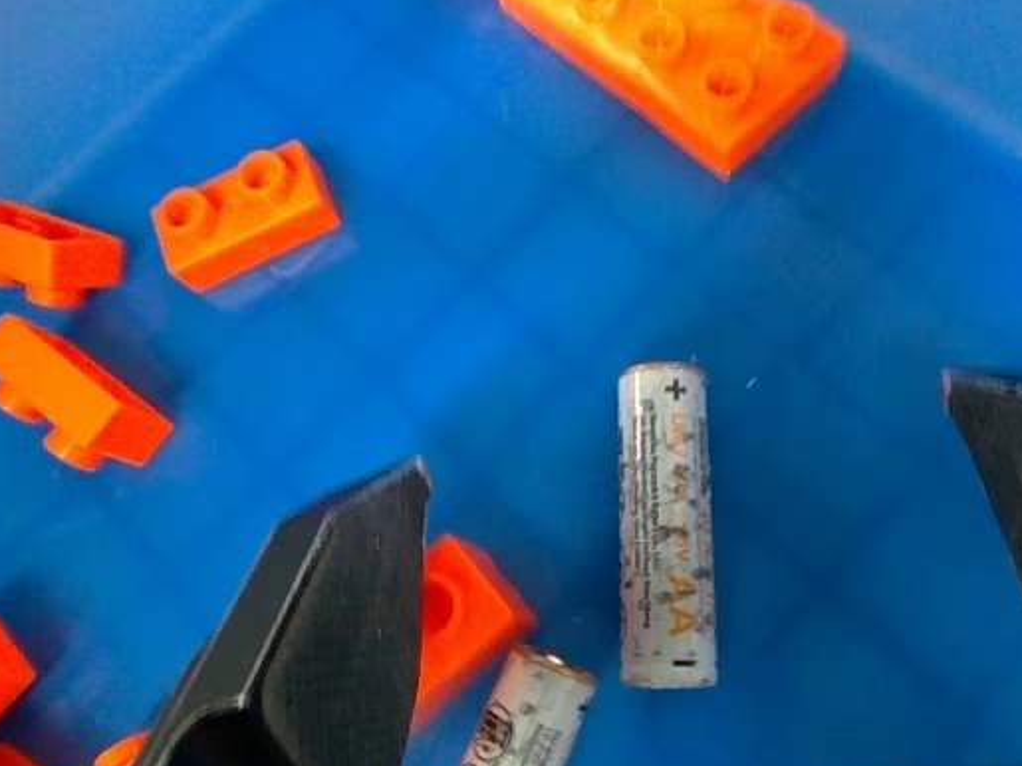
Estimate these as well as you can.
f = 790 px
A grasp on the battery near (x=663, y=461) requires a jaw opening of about 1.4 cm.
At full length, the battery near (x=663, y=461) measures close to 4.9 cm.
